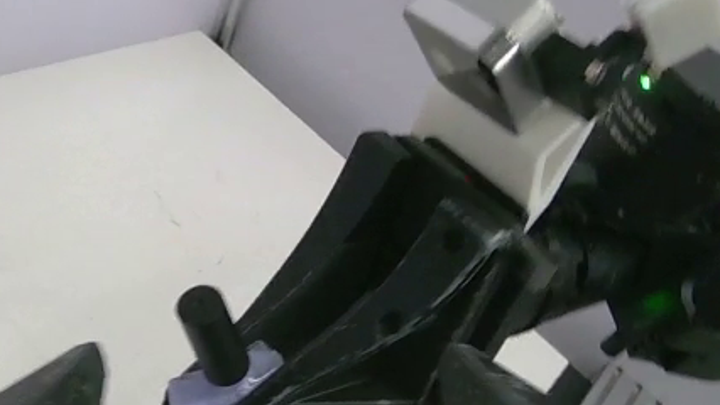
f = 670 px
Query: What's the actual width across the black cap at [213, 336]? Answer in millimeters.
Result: ~14 millimeters
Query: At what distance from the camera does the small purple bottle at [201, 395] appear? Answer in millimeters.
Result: ~218 millimeters
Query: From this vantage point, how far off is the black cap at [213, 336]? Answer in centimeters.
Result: ~19.4 centimeters
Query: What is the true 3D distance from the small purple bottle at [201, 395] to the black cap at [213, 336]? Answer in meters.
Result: ~0.033 meters
